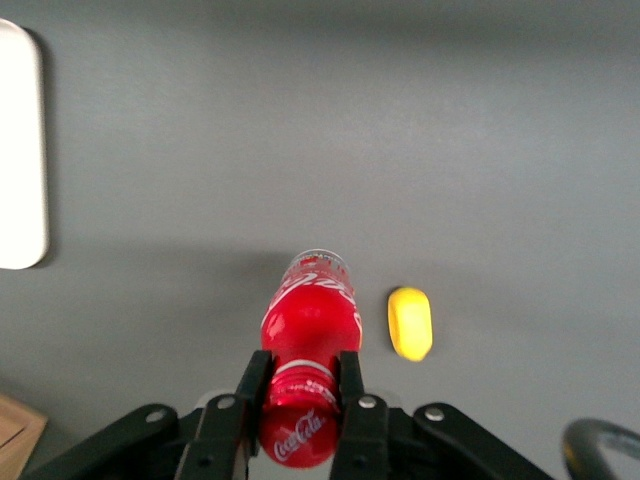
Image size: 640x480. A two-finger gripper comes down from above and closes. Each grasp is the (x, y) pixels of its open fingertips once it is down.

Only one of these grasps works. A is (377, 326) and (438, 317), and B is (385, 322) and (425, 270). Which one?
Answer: A

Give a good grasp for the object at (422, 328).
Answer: [[379, 322], [436, 315]]

